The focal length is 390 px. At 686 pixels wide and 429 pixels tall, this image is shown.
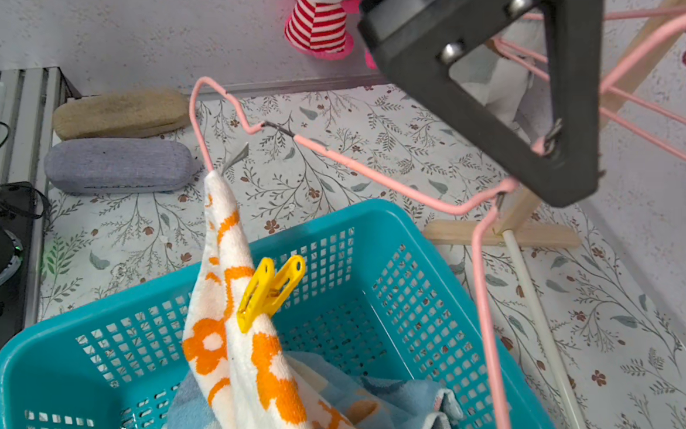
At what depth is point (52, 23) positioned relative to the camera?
55.3 cm

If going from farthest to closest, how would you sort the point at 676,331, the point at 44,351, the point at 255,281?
the point at 676,331 → the point at 44,351 → the point at 255,281

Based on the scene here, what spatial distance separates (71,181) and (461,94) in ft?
1.58

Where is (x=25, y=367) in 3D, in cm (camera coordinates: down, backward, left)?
(10.3, -27.6, 22.8)

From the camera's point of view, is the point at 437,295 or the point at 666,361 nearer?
the point at 437,295

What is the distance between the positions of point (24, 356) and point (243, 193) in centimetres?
28.6

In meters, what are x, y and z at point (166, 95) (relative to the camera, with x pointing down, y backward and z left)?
(-0.152, -0.547, 0.243)

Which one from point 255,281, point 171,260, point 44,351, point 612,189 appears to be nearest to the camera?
point 255,281

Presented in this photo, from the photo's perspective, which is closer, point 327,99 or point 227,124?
point 227,124

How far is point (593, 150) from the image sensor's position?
0.432 ft

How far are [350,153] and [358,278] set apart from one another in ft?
0.68

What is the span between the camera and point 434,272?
0.37 m

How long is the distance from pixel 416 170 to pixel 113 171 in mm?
401

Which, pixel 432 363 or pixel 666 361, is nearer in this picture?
pixel 432 363

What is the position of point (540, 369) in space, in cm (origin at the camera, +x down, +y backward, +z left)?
(16.5, -44.0, -22.4)

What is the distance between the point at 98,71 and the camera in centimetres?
62.3

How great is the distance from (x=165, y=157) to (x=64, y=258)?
15.1 centimetres

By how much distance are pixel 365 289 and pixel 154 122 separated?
34.4cm

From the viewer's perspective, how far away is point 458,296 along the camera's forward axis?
1.164 ft

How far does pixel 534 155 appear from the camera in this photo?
135mm

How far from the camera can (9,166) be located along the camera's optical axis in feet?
1.59

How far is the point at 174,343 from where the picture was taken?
1.168 ft

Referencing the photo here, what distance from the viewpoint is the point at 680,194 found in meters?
0.52
